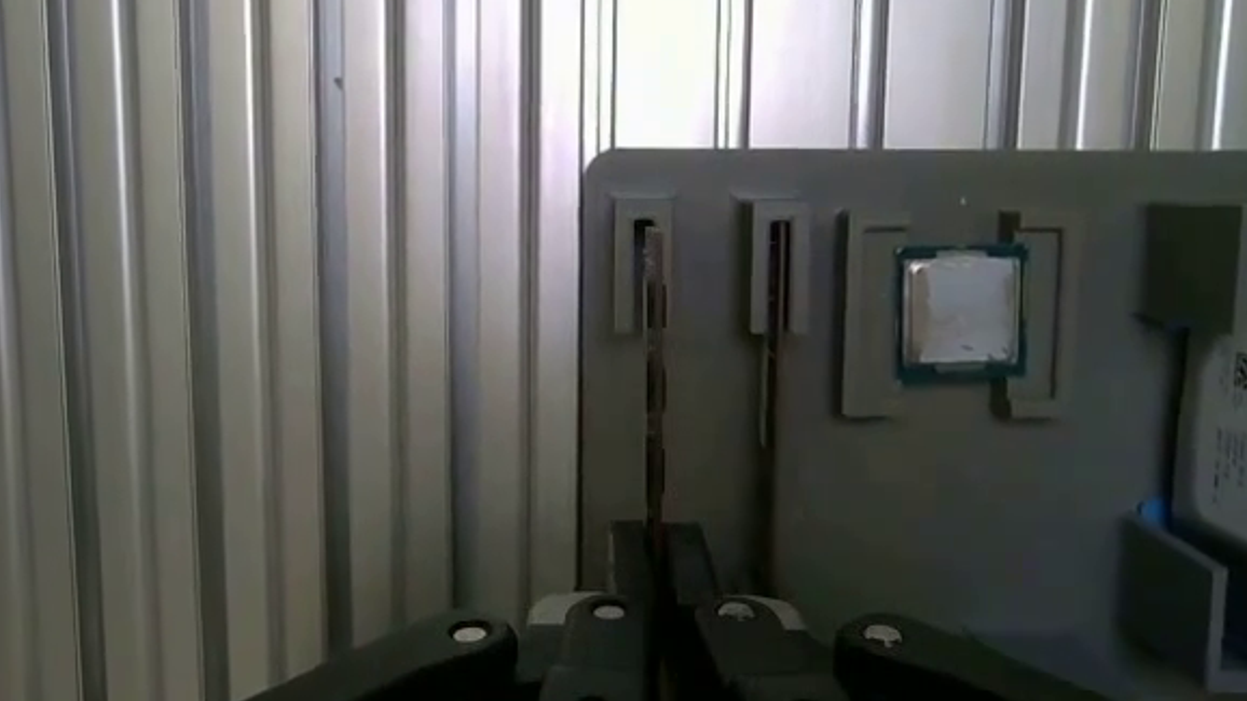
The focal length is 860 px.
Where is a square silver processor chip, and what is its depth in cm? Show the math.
Location: (963, 296)
Opposite edges: (961, 251), (961, 367)
Size in pixels = 367 - 251 = 116 px
Physical size: about 3.2 cm
Distance = focal length * physical size / size in pixels = 860 * 3.2 / 116 = 23.7 cm
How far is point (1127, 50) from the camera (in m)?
0.240
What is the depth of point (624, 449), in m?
0.249
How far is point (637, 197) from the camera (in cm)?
22.8
